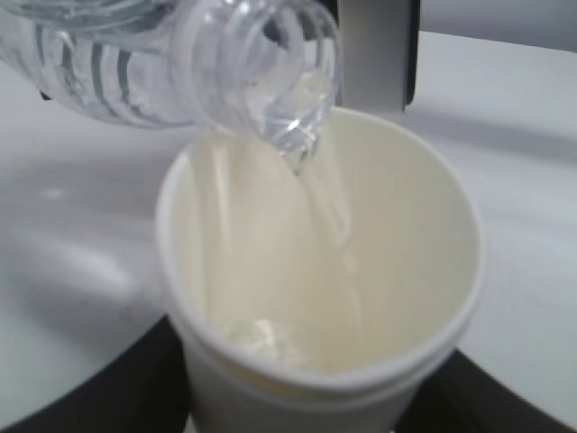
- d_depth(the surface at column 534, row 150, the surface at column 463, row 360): 23.3 centimeters.
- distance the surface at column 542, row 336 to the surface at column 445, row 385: 13.8 centimeters.
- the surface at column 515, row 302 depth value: 20.5 centimeters.
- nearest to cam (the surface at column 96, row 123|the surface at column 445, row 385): The surface at column 445, row 385.
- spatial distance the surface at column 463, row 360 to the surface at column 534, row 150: 28.1 centimeters.
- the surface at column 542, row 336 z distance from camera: 19.0 centimeters.
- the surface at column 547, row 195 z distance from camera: 27.6 centimeters.
